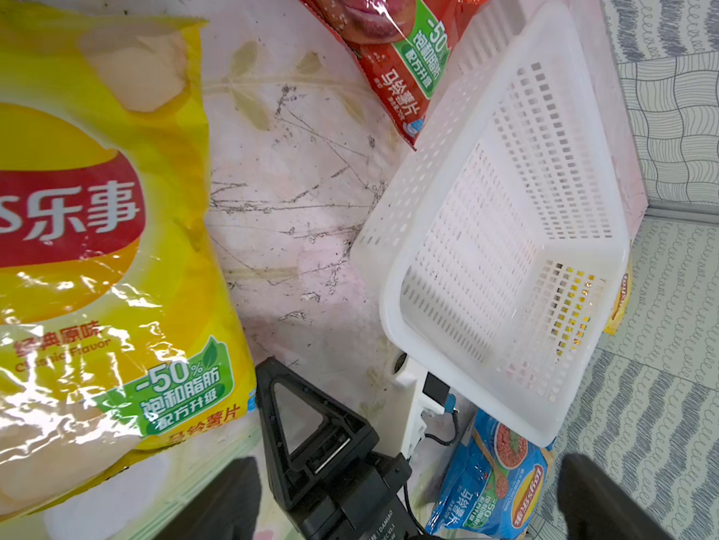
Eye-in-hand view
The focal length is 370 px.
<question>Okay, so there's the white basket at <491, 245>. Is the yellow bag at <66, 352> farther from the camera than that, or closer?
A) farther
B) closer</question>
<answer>B</answer>
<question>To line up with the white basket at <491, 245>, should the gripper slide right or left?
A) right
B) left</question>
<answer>A</answer>
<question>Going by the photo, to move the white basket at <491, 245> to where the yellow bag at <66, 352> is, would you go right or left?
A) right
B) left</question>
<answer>B</answer>
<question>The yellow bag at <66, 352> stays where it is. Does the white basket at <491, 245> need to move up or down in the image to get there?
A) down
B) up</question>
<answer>A</answer>
